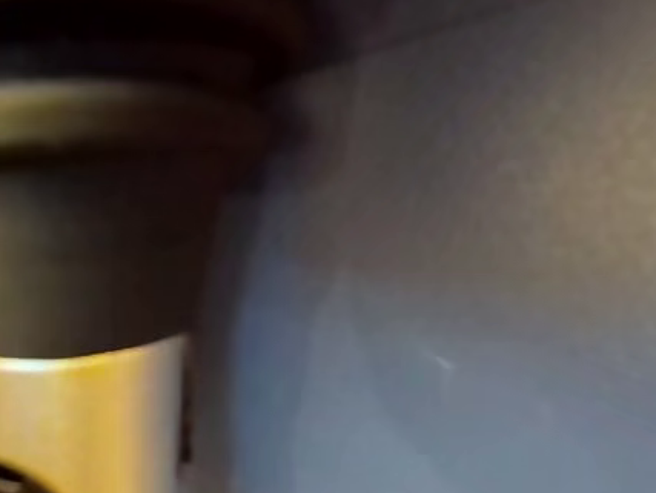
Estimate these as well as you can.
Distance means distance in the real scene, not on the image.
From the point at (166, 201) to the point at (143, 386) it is 3.1 cm.
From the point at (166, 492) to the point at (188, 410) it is 1.5 cm.
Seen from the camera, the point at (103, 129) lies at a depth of 5.7 cm.
